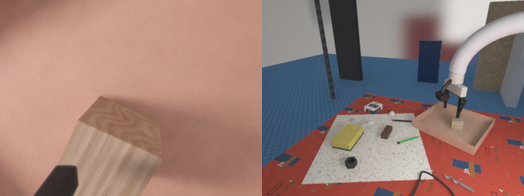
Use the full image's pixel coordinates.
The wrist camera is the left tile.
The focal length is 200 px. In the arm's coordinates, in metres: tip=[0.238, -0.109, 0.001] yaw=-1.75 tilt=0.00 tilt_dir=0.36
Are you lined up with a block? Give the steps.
Block: at (112, 158)
Going straight down, the gripper lands at: (164, 124)
Offset right in the image ≈ -0.027 m
Offset up in the image ≈ 0.001 m
Image right, in the arm's axes = (cos(yaw), sin(yaw)) = (cos(-1.75), sin(-1.75)) = (-0.178, -0.984)
Image up, in the arm's axes = (-sin(yaw), cos(yaw)) = (0.984, -0.178)
Move = offset right · image right + offset up · image up = -0.027 · (-0.178, -0.984) + 0.001 · (0.984, -0.178) = (0.006, 0.026) m
Goal = tip + move = (0.238, -0.109) + (0.006, 0.026) = (0.244, -0.083) m
Distance to move = √(0.006² + 0.026²) = 0.027 m
Lined up (within 0.02 m)? 0.027 ≥ 0.02, so no
